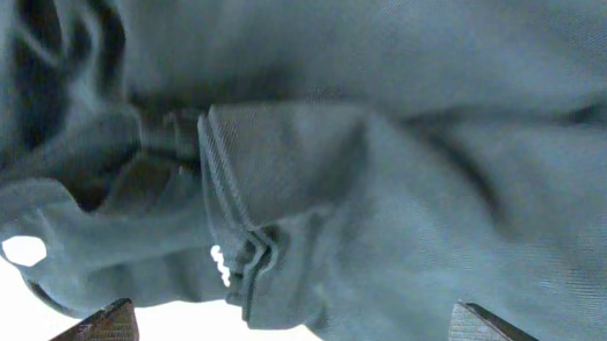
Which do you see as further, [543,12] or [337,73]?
[337,73]

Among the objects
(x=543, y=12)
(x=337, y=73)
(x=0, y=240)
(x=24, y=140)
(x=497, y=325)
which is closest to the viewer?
(x=497, y=325)

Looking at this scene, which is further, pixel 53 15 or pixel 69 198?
pixel 53 15

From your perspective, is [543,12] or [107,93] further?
[107,93]

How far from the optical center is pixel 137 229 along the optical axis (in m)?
0.171

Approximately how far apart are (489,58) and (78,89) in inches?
8.07

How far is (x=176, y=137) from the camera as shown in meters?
0.163

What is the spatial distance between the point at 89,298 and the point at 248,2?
7.02 inches

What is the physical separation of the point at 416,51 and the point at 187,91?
110mm

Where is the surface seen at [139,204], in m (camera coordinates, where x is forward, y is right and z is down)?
(0.159, -0.070, 0.015)

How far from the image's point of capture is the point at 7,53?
204 millimetres

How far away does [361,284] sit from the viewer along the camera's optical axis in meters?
0.158

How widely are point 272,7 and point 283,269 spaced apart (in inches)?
4.42

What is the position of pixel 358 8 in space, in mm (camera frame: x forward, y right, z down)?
(151, 22, -64)

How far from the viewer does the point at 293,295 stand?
16.7 cm

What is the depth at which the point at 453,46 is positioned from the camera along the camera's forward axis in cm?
14.1

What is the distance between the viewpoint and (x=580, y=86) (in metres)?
0.131

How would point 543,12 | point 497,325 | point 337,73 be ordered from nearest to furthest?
1. point 497,325
2. point 543,12
3. point 337,73

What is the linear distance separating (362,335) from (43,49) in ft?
0.731

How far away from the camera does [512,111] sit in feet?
0.464

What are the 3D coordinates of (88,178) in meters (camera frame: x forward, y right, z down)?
(0.168, -0.097, 0.003)

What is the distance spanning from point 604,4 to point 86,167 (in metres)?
0.209

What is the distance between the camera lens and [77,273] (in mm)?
196
